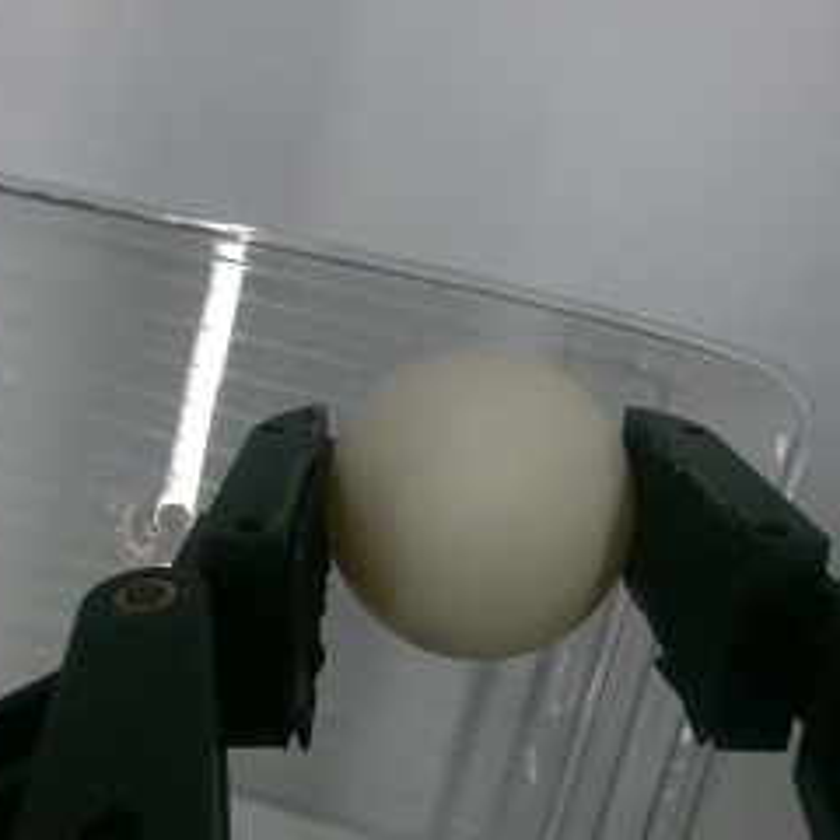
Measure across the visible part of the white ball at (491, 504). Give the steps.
Actual span ≈ 3.4 cm
Edges: (330, 504), (635, 504)
Span in pixels = 635 - 330 = 305 px
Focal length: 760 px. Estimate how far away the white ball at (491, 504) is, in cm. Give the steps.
Depth = focal length × actual span / span in pixels = 760 × 3.4 / 305 = 8.5 cm
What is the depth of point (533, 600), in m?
0.081
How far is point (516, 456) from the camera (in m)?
0.081
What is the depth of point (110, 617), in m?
0.062
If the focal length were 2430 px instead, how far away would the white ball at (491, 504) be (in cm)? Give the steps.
Depth = focal length × actual span / span in pixels = 2430 × 3.4 / 305 = 27.1 cm
